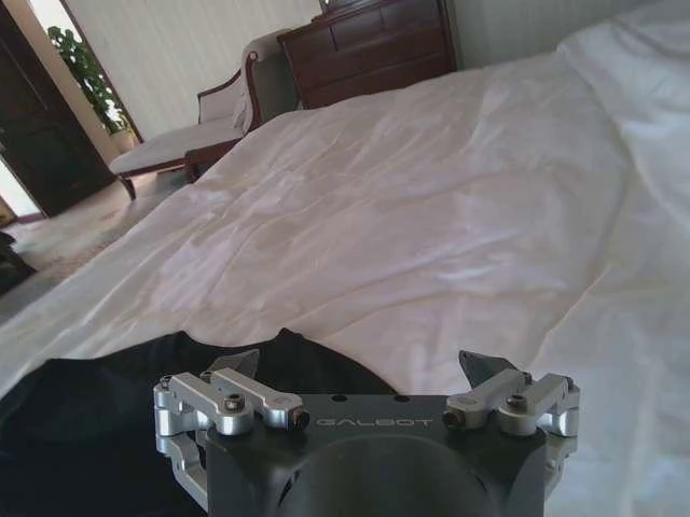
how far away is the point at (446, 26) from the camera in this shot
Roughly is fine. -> Approximately 260 cm
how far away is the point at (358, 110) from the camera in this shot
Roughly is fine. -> Approximately 138 cm
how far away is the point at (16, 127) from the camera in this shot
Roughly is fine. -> Approximately 414 cm
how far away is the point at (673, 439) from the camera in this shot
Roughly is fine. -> Approximately 29 cm
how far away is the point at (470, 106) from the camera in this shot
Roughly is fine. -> Approximately 105 cm
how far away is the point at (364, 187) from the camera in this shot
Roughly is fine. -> Approximately 83 cm
